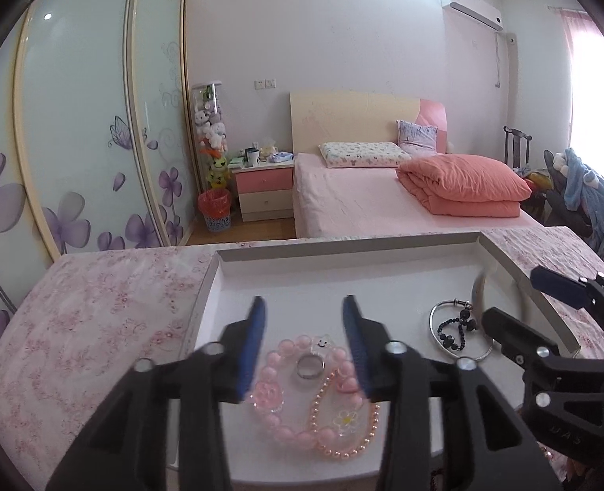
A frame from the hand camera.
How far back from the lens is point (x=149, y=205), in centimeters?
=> about 124.8 centimeters
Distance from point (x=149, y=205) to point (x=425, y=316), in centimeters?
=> about 151.1 centimeters
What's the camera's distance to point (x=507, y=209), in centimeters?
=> about 94.5 centimeters
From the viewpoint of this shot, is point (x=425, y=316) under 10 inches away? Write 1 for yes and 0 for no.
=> 1
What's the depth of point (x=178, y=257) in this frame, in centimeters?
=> about 29.5 centimeters
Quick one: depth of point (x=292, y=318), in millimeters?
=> about 206 millimeters
